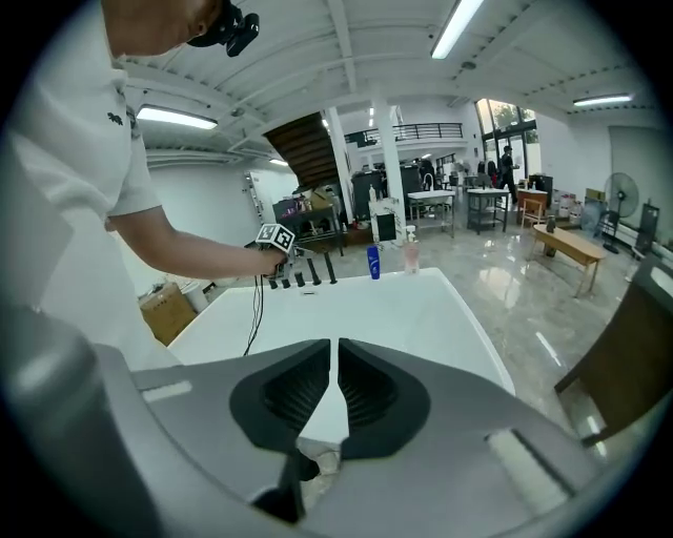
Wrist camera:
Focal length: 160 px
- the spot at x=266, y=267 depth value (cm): 43
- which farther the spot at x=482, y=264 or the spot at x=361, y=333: spot at x=482, y=264
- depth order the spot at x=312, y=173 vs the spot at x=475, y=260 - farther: spot at x=312, y=173
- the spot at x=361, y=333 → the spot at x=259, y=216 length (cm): 488
